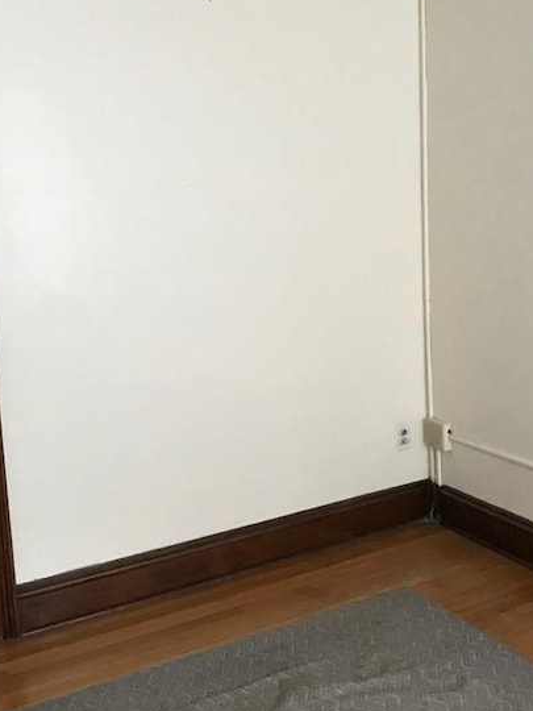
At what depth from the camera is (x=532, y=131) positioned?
331 cm

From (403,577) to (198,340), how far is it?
3.89 ft

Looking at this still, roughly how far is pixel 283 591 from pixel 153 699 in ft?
2.57

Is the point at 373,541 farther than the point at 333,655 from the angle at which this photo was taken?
Yes

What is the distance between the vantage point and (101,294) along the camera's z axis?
3.27 m

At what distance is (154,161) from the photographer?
3.28 meters

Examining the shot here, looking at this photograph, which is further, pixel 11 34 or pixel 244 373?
pixel 244 373

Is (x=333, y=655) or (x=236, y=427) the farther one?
(x=236, y=427)

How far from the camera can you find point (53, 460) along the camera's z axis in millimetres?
3289

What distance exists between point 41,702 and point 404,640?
3.77 ft

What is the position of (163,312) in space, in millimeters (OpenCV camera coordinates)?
(-370, -155, 3386)

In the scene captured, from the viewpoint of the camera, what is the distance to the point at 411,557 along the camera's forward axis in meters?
3.73

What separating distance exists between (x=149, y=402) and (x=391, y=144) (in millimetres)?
1437

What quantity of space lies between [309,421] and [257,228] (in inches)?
32.0

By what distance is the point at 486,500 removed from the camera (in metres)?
3.81

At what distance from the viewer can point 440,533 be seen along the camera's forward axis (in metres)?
3.95

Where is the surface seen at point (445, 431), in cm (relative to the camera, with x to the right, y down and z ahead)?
(76, 32, 395)

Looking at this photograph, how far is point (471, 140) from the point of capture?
3598mm

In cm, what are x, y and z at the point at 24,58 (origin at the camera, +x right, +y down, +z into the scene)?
(-79, -97, 304)

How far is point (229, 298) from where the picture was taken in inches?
138

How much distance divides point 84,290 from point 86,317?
96 millimetres
